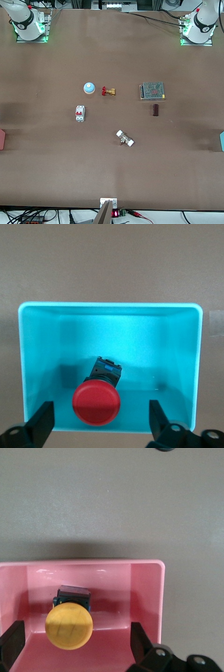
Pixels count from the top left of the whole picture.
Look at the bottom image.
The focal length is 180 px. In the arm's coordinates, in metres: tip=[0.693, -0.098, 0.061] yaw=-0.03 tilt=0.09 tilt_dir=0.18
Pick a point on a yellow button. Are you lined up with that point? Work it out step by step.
Yellow button: pixel (68, 626)
Where the gripper would land: (79, 626)
Error right in the image ≈ -0.009 m
Error up in the image ≈ 0.011 m
Image right, in the arm's axes = (cos(yaw), sin(yaw)) = (cos(-0.03), sin(-0.03)) = (1.000, -0.030)
Image up, in the arm's axes = (-sin(yaw), cos(yaw)) = (0.030, 1.000)
Move = error right × image right + error up × image up = -0.009 × (1.000, -0.030) + 0.011 × (0.030, 1.000) = (-0.009, 0.011) m
New position = tip + move = (0.693, -0.098) + (-0.009, 0.011) = (0.684, -0.087) m
Distance to move = √((-0.009)² + 0.011²) = 0.014 m
Lined up (within 0.02 m)? 0.014 < 0.02, so yes
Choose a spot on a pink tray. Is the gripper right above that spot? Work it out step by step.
Pink tray: pixel (145, 583)
Where the gripper would land: (79, 626)
Error right in the image ≈ 0.070 m
Error up in the image ≈ 0.032 m
Image right, in the arm's axes = (cos(yaw), sin(yaw)) = (cos(-0.03), sin(-0.03)) = (1.000, -0.030)
Image up, in the arm's axes = (-sin(yaw), cos(yaw)) = (0.030, 1.000)
Move = error right × image right + error up × image up = 0.070 × (1.000, -0.030) + 0.032 × (0.030, 1.000) = (0.071, 0.030) m
New position = tip + move = (0.693, -0.098) + (0.071, 0.030) = (0.764, -0.068) m
Distance to move = √(0.071² + 0.030²) = 0.077 m
Lined up (within 0.02 m)? 0.077 ≥ 0.02, so no
